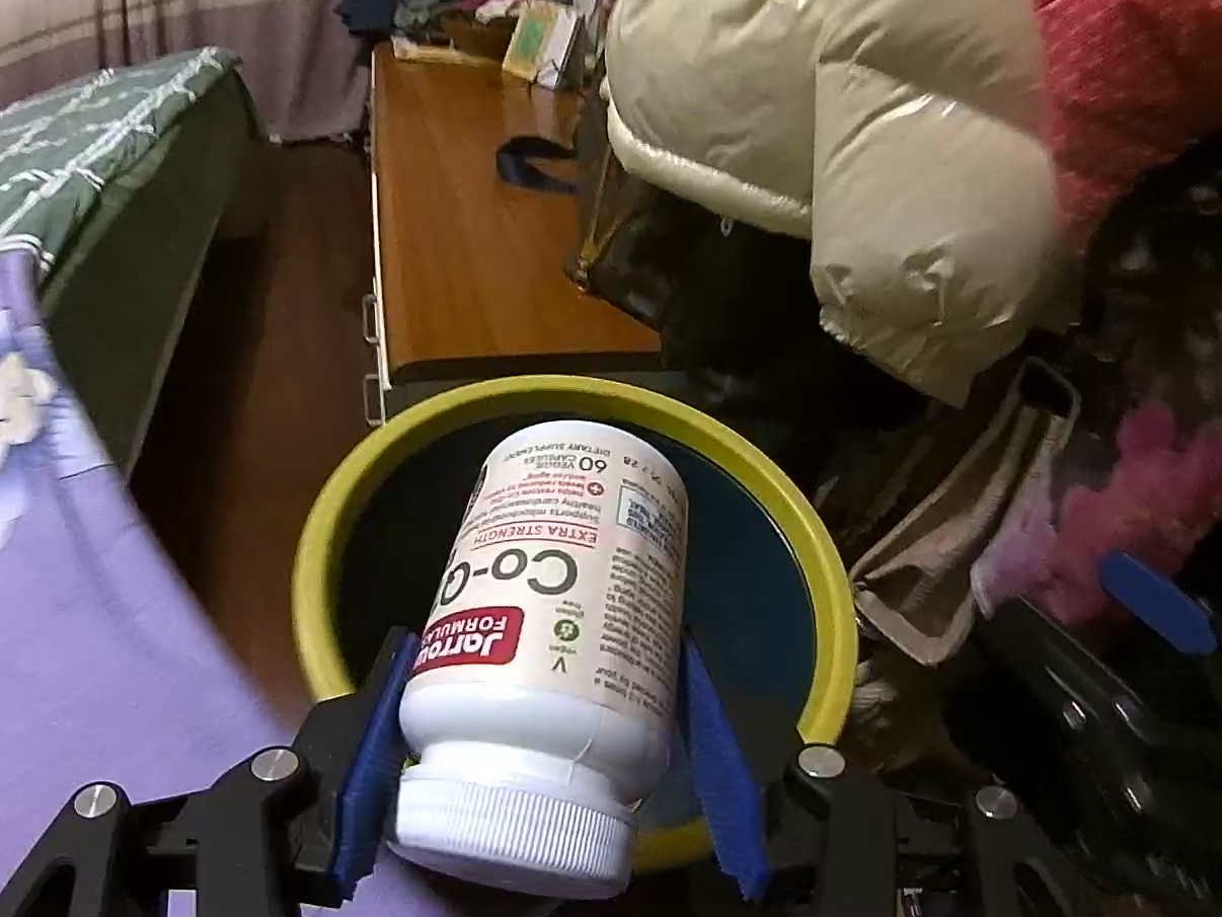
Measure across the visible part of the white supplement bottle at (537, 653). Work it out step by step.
Physical span ≈ 4.3 cm
Opposite edges: (424, 628), (677, 684)
Span in pixels = √((677 - 424)² + (684 - 628)²) = 259 px
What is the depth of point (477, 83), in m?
1.174
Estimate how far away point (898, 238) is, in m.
0.197
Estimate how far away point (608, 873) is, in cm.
7.6
